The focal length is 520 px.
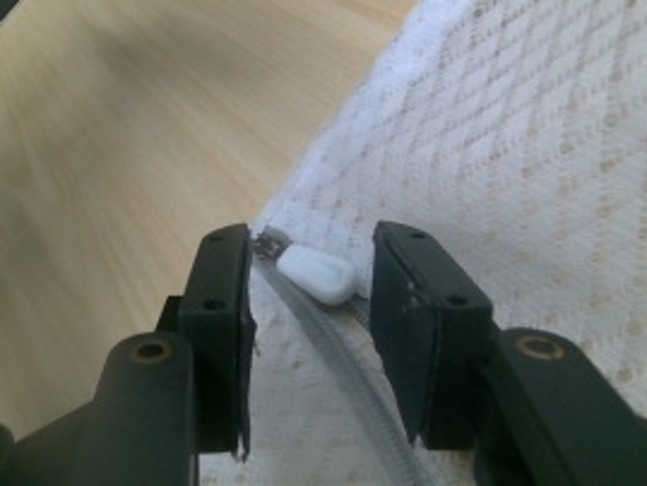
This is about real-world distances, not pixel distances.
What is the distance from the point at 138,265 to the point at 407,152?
0.276ft

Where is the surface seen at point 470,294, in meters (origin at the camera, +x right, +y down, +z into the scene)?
(0.019, 0.007, 0.072)

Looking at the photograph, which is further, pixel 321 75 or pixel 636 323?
pixel 321 75

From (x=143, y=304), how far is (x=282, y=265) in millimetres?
49

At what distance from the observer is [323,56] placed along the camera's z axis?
14.4 centimetres

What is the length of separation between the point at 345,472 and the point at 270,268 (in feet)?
0.161

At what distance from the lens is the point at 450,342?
0.069 metres

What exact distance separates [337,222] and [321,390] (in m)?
0.039

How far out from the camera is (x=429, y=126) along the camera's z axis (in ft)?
0.401

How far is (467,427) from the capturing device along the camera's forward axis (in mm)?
73

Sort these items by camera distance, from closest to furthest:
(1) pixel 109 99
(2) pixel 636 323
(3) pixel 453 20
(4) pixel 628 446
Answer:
1. (4) pixel 628 446
2. (2) pixel 636 323
3. (3) pixel 453 20
4. (1) pixel 109 99

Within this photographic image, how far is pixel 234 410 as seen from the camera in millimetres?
72

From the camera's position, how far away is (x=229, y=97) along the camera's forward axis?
0.157 m

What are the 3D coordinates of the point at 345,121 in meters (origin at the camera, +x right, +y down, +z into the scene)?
(0.005, -0.031, 0.133)

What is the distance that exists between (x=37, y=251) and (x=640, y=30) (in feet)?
0.603

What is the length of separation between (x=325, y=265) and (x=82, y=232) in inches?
4.03

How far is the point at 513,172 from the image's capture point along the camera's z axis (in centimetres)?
11.0

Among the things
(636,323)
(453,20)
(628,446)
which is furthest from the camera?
(453,20)

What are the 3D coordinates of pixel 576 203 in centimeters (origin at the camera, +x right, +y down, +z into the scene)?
(4.6, -0.7, 10.2)

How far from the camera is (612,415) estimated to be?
5.8cm

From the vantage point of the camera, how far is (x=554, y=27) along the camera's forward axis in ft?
0.378

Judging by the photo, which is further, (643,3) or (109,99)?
(109,99)
